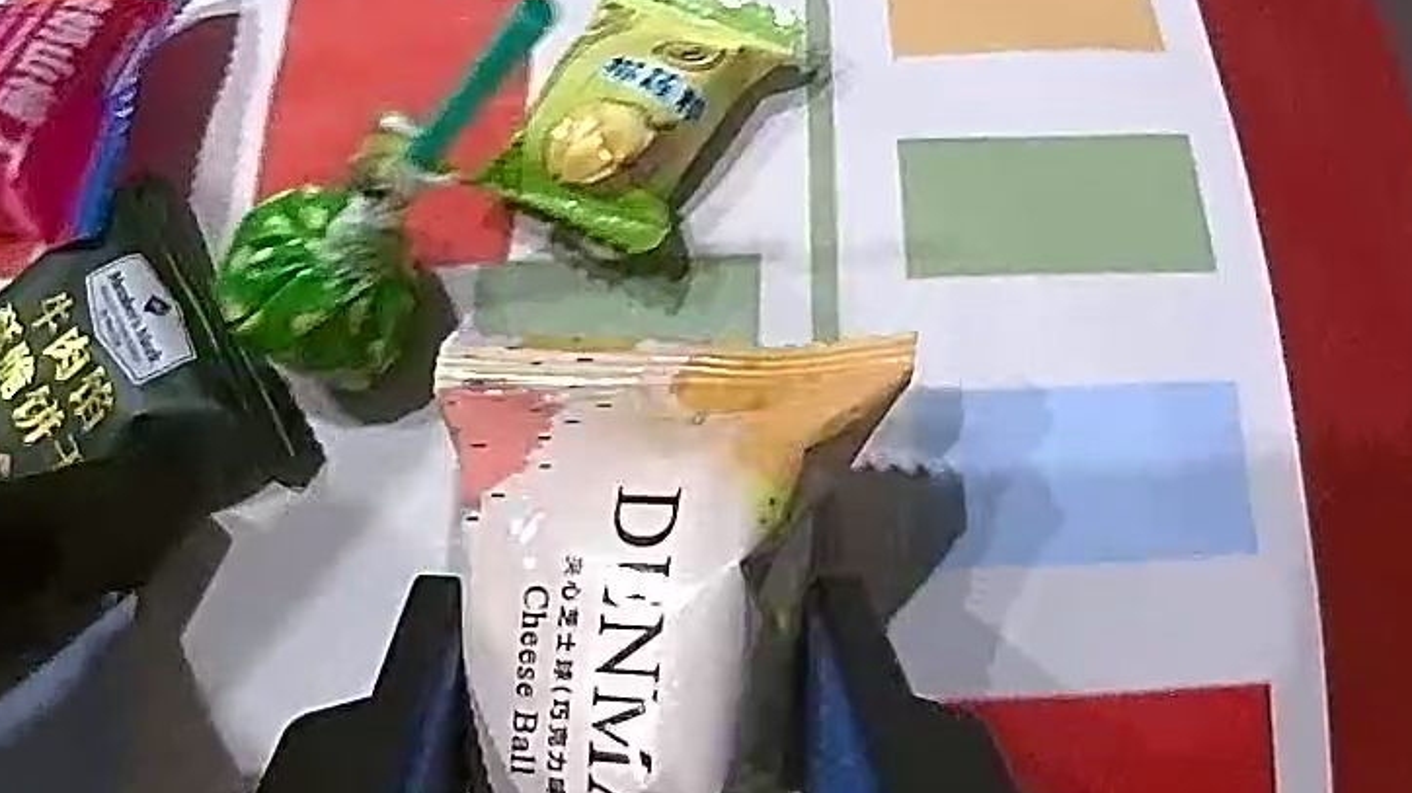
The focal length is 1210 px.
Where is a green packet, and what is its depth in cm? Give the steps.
Position in the image: (666, 65)
Endpoints: (563, 55), (710, 147)
Size in pixels = sqrt((710 - 563)**2 + (147 - 55)**2) = 173 px
Physical size ~ 2.3 cm
Distance = focal length * physical size / size in pixels = 1210 * 2.3 / 173 = 16.1 cm
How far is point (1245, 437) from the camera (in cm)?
13.1
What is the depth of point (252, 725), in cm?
13.3
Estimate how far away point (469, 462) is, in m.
0.11
